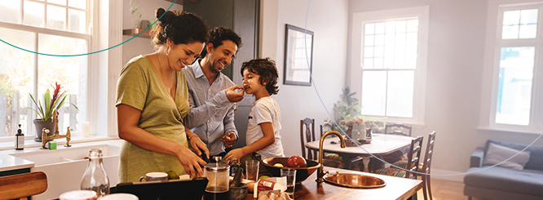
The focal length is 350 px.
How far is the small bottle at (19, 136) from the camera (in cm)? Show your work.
Edges: (20, 123), (19, 150)
Actual span ≈ 14.5 cm
Span in the image = √((20 - 19)² + (150 - 123)²) = 27 px
Depth = focal length · actual span / span in the image = 350 · 14.5 / 27 = 188.0 cm
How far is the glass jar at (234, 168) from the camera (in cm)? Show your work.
Edges: (232, 159), (233, 175)
Actual span ≈ 5.7 cm
Span in the image = √((233 - 232)² + (175 - 159)²) = 16 px
Depth = focal length · actual span / span in the image = 350 · 5.7 / 16 = 124.7 cm
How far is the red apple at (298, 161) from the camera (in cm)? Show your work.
Edges: (287, 161), (306, 161)
Actual span ≈ 6.9 cm
Span in the image = 306 - 287 = 19 px
Depth = focal length · actual span / span in the image = 350 · 6.9 / 19 = 127.1 cm
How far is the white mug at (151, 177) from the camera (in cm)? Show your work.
Edges: (140, 177), (168, 176)
Actual span ≈ 7.5 cm
Span in the image = √((168 - 140)² + (177 - 176)²) = 28 px
Depth = focal length · actual span / span in the image = 350 · 7.5 / 28 = 93.8 cm
